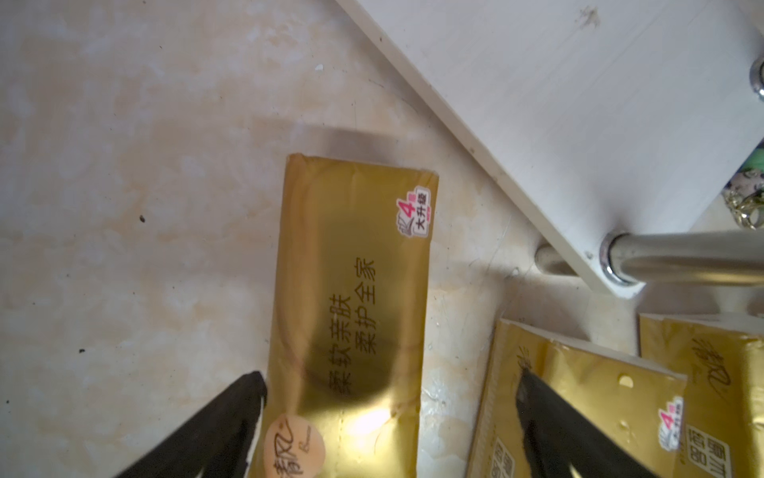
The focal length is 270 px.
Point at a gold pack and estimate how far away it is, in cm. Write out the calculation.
Pixel: (351, 290)
Edges: (272, 315), (423, 333)
Apparent span = √((423 - 272)² + (333 - 315)²) = 152 px
Real span ≈ 7.5 cm
Depth = focal length × real span / apparent span = 270 × 7.5 / 152 = 13.3 cm
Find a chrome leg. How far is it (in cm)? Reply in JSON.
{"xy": [681, 256], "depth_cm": 11.9}
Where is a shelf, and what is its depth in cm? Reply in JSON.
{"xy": [578, 104], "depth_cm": 16.1}
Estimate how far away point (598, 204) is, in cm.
15.6
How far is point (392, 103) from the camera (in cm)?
21.9
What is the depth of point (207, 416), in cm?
7.0
